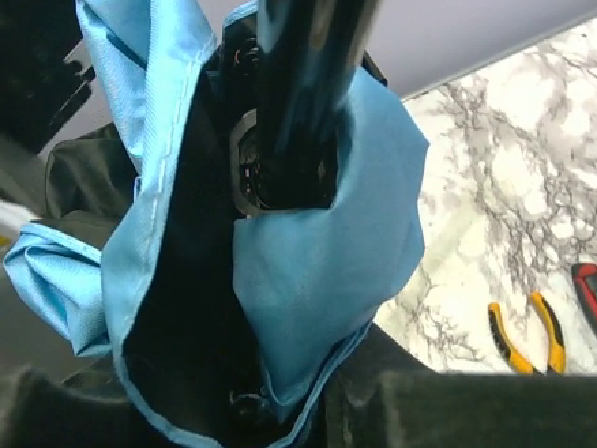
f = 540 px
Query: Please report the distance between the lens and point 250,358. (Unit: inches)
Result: 3.4 in, roughly.
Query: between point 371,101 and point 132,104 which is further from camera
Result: My answer is point 132,104.
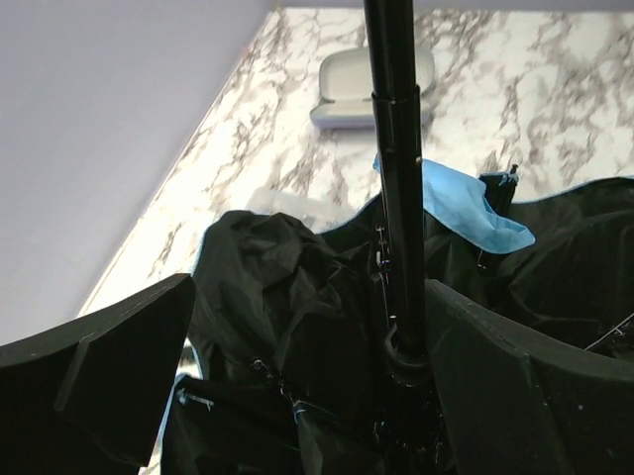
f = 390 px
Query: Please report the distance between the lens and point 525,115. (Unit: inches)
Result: 21.6 in, roughly.
